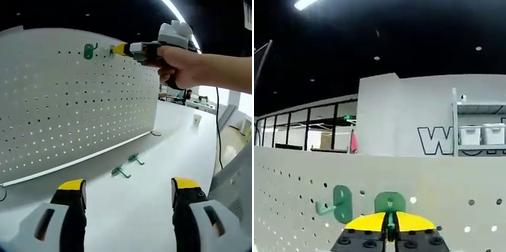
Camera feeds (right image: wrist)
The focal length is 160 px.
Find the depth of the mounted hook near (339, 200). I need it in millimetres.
163 mm

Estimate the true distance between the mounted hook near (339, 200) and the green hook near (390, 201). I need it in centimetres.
7.5 cm

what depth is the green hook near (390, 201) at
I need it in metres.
0.117 m

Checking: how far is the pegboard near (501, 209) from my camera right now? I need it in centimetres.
9.6 cm

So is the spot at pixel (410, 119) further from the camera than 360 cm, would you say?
No

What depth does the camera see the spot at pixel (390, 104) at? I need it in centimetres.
277.8 cm

